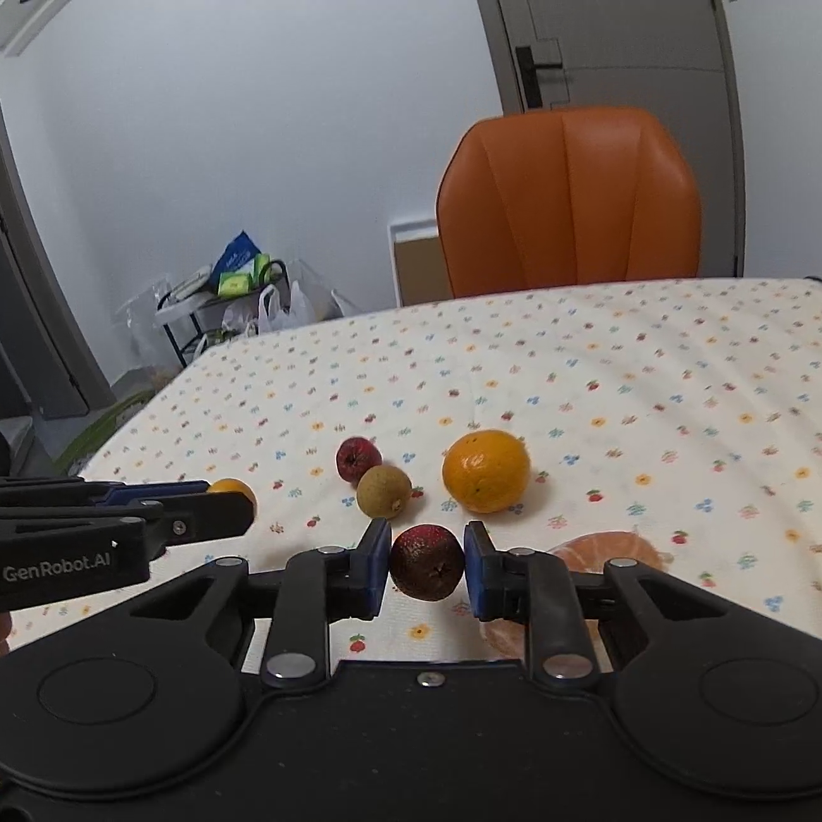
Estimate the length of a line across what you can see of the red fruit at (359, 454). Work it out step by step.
Actual size: about 2.4 cm
Edges: (338, 471), (373, 444)
Apparent size = sqrt((373 - 338)^2 + (471 - 444)^2) = 44 px
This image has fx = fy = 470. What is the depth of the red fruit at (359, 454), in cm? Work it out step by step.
Depth = focal length * actual size / apparent size = 470 * 2.4 / 44 = 25.6 cm
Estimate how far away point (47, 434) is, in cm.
235.8
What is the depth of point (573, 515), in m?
0.206
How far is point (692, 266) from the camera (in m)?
0.689
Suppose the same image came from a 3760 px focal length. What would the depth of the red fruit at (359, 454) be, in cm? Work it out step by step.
Depth = focal length * actual size / apparent size = 3760 * 2.4 / 44 = 205.1 cm
